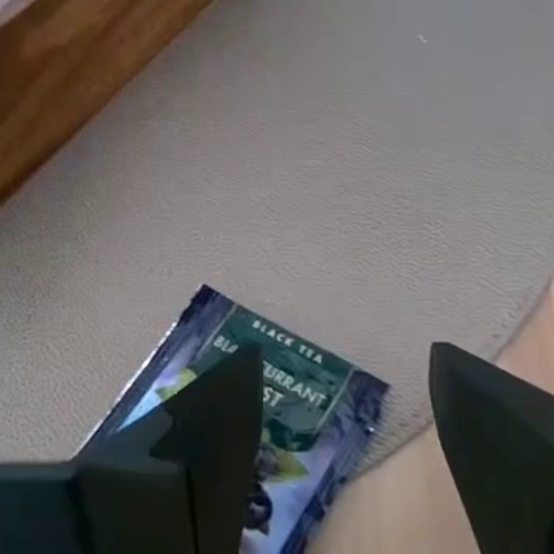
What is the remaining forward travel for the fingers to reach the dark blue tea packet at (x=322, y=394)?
Around 1.7 cm forward.

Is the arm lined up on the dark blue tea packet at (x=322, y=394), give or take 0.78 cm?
No.

